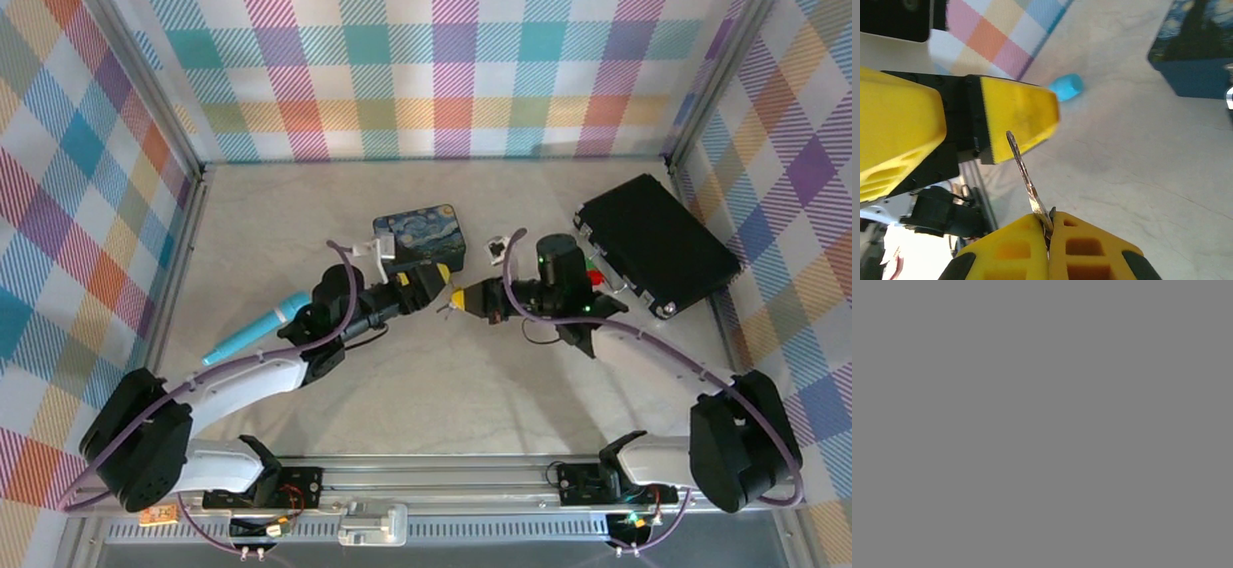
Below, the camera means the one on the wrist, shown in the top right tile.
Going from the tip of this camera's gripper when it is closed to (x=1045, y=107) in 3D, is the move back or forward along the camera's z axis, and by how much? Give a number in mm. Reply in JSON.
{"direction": "forward", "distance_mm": 37}

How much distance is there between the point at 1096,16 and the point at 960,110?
0.465m

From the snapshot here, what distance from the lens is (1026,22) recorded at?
67.5 centimetres

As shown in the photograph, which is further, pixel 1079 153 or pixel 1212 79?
pixel 1079 153

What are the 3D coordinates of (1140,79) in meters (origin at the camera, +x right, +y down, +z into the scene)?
(0.144, -0.092, 0.340)

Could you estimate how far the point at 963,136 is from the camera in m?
0.159

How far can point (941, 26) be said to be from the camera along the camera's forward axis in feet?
0.484

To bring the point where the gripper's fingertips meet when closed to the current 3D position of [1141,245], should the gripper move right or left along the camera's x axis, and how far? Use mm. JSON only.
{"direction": "right", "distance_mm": 104}

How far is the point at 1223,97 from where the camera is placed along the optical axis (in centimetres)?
24.0

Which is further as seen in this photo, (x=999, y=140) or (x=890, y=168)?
(x=999, y=140)

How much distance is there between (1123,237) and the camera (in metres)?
0.263

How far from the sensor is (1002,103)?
0.463ft

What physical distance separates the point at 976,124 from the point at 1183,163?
22.1cm

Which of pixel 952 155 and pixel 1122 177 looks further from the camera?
pixel 1122 177

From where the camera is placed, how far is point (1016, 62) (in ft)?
2.340

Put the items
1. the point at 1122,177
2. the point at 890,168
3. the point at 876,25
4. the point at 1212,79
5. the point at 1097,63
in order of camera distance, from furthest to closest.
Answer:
the point at 1097,63 → the point at 1122,177 → the point at 1212,79 → the point at 876,25 → the point at 890,168

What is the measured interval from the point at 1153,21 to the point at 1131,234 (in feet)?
1.078

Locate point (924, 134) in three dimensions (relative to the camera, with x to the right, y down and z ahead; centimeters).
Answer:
(-3.5, -0.2, 6.7)

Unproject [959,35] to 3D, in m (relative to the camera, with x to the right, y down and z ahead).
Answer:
(-0.230, -0.287, 0.619)

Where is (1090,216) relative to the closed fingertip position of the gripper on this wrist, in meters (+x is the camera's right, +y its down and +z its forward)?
(0.061, 0.066, 0.214)

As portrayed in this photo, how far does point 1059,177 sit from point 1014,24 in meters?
0.505

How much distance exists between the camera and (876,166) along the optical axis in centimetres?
6.3

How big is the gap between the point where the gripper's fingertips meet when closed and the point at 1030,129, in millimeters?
59

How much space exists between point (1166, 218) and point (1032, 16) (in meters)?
0.648

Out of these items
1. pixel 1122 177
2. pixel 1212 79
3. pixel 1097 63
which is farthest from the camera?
pixel 1097 63

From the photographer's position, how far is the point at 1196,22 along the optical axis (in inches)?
8.63

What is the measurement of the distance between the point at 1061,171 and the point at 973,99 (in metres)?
0.253
